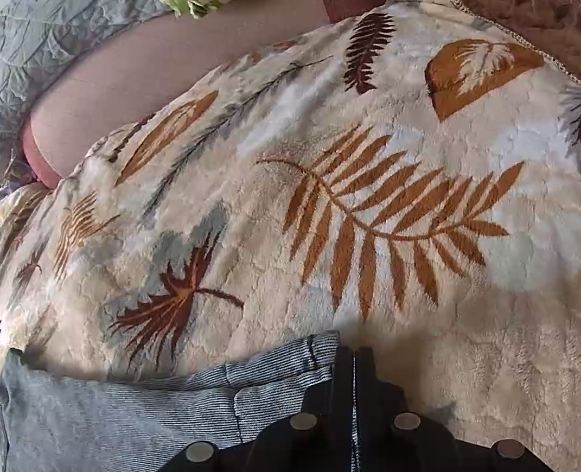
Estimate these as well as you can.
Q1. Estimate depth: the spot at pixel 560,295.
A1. 0.119 meters

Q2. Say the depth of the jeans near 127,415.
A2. 0.170 meters

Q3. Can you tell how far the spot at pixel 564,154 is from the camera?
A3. 0.159 meters

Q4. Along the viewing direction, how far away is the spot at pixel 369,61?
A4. 0.304 meters

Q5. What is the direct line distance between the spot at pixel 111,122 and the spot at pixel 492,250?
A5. 0.624 meters

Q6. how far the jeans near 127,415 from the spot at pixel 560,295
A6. 0.254 meters

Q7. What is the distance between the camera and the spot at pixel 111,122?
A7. 0.531 meters

